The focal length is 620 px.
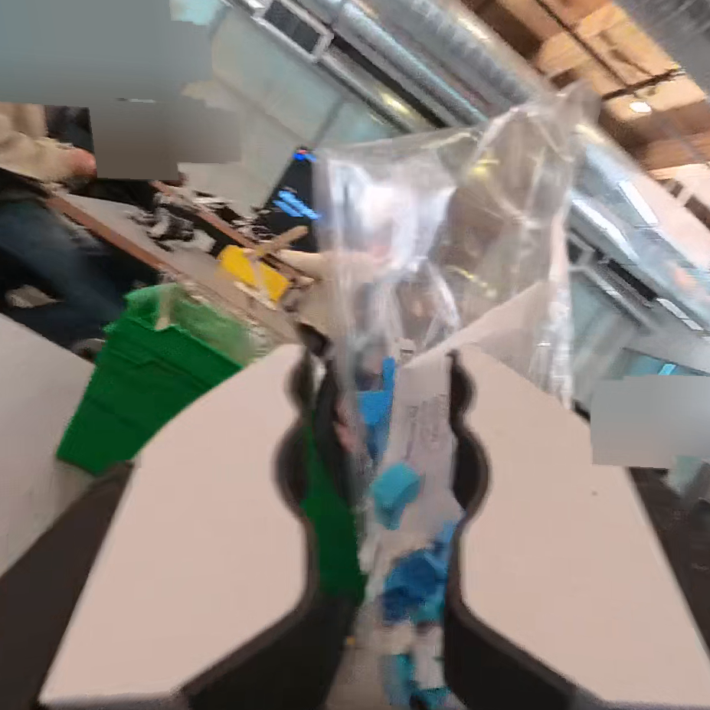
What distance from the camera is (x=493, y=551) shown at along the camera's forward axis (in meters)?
0.077

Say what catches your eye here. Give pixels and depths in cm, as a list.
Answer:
- green container (155,379): 44.0 cm

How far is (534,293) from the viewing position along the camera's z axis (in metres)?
0.176

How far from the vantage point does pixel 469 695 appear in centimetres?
7.2

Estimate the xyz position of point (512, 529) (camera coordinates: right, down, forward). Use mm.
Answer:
(21, 24, 80)

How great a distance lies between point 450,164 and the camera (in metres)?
0.182

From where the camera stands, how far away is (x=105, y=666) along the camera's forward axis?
0.064 metres

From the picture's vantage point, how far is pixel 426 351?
16.0 cm

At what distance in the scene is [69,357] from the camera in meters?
0.656

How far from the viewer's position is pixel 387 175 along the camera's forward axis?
17.7 cm
